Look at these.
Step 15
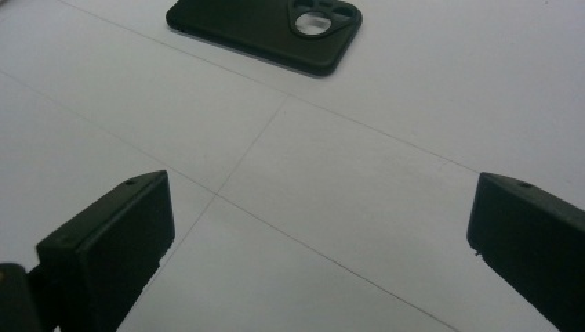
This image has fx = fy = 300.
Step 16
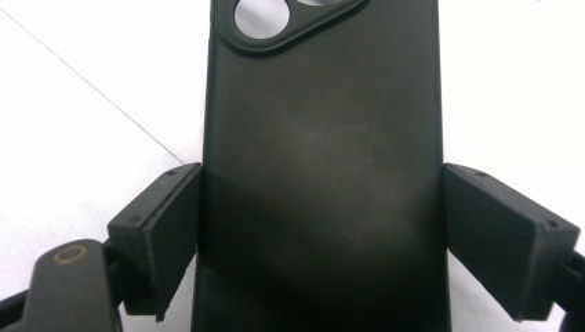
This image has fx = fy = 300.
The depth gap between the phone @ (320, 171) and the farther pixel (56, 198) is 1.5 inches.
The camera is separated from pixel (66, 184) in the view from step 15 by 8.1 inches.
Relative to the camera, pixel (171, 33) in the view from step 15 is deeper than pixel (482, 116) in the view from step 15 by 2.5 inches.
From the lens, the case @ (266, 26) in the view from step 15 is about 9.9 inches away.
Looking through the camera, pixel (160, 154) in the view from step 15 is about 8.4 inches away.
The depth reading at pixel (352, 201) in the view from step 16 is 3.3 inches.
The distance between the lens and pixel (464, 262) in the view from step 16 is 3.1 inches.
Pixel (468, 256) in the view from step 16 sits 3.0 inches from the camera.
